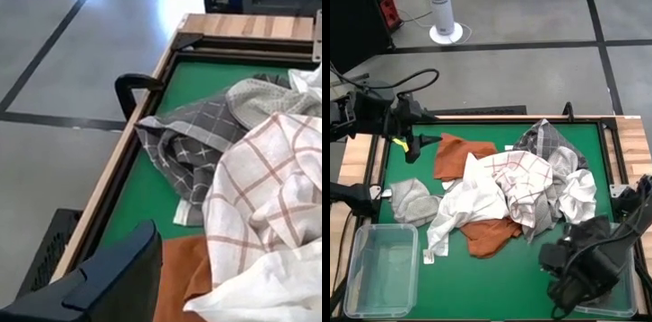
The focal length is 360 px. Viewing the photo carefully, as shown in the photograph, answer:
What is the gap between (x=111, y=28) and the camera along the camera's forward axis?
2.56 metres

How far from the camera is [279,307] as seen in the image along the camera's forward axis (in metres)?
0.35

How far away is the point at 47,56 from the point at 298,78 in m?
2.19

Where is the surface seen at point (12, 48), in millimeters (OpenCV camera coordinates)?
(-967, -742, 2600)

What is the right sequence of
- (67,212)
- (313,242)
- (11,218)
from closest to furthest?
(313,242)
(67,212)
(11,218)

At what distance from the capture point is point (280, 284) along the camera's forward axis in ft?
1.19

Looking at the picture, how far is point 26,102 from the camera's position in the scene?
2.20 meters

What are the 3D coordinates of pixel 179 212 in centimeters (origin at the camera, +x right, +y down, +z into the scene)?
(2.9, 7.8, 54.2)

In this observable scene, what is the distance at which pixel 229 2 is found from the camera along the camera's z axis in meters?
2.19

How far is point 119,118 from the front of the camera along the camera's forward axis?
6.462 feet

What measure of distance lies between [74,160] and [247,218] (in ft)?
4.87

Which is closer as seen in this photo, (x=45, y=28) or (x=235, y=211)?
(x=235, y=211)

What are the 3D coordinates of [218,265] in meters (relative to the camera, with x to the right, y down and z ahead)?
(0.068, 0.123, 0.415)

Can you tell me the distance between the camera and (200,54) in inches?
30.31

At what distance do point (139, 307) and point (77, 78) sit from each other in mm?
2286

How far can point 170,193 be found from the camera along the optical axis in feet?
1.88

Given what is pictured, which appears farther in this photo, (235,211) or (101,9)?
(101,9)

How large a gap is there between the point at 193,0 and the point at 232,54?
2.09 meters

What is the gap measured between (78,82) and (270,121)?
188.1 centimetres

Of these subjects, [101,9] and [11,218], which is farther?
[101,9]

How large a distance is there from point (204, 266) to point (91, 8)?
2705 millimetres

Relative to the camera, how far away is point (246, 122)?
1.835 feet

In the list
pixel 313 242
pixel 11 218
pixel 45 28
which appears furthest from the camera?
pixel 45 28
